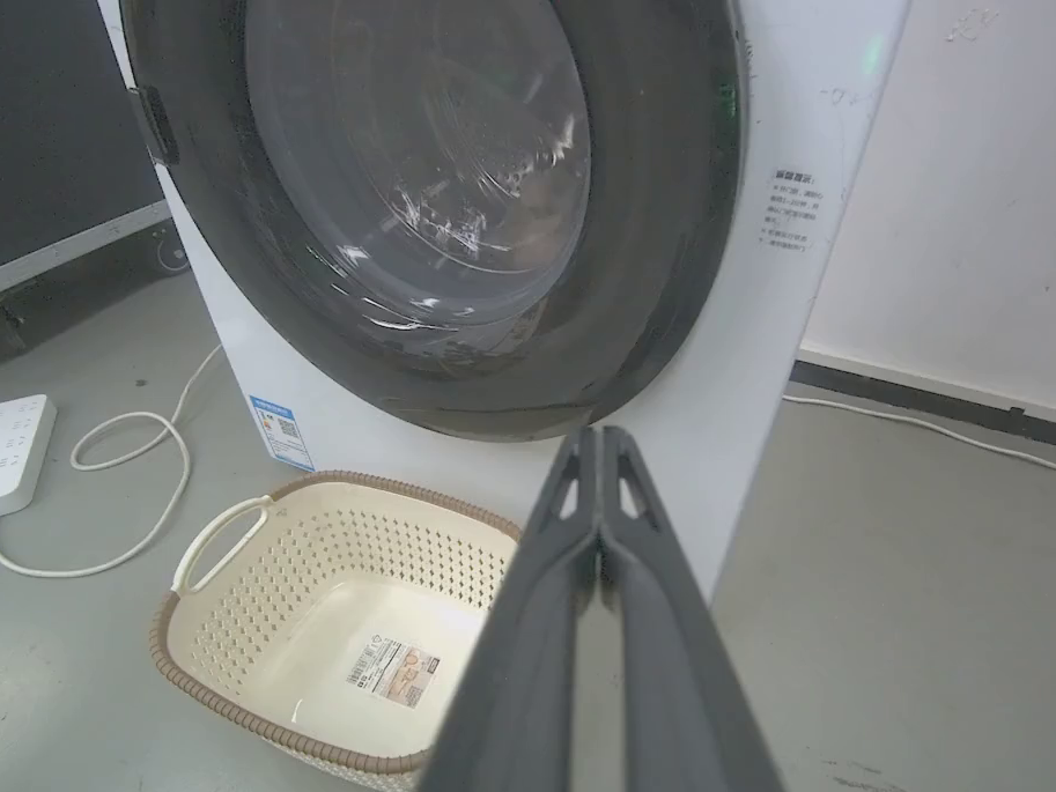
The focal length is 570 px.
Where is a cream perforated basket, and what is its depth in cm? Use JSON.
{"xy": [312, 639], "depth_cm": 60.4}
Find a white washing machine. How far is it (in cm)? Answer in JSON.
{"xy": [508, 192], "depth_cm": 42.9}
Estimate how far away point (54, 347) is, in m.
1.03
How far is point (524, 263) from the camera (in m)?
0.46
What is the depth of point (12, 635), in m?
0.60
